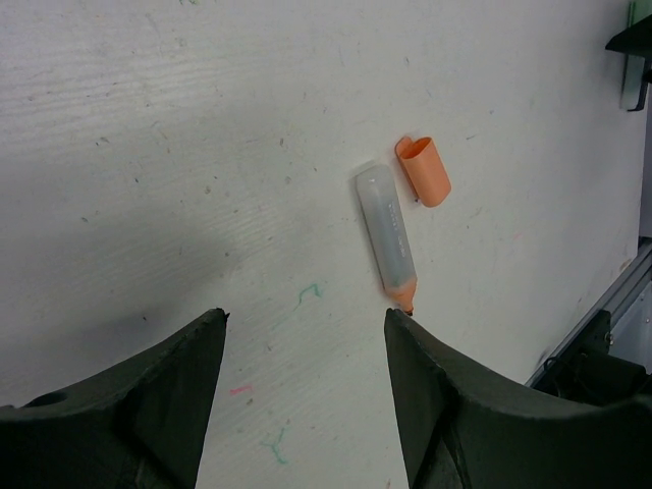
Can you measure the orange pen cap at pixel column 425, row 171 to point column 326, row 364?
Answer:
Around 12.9 centimetres
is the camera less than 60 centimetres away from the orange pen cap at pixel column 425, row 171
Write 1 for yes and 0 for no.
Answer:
1
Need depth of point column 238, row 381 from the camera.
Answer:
Around 20.1 centimetres
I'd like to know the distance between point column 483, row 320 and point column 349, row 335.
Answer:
Around 15.5 centimetres
